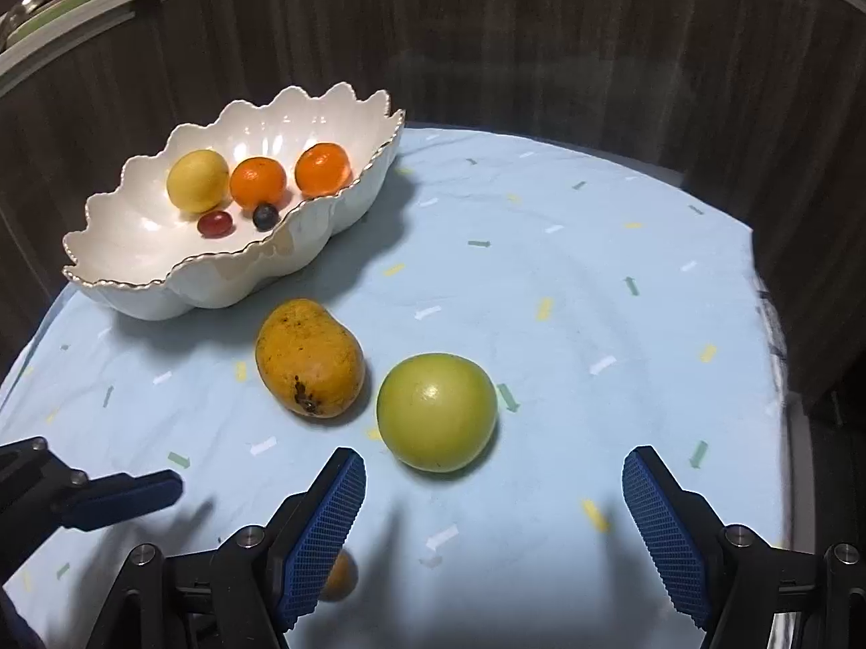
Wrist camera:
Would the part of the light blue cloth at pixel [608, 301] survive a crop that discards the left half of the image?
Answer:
yes
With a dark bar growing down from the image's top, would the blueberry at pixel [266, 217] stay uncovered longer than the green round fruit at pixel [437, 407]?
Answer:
no
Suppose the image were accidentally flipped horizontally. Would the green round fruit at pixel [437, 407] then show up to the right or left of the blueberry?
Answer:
left
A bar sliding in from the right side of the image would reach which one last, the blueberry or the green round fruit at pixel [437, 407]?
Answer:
the blueberry
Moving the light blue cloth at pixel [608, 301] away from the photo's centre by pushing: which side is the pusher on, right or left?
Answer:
left
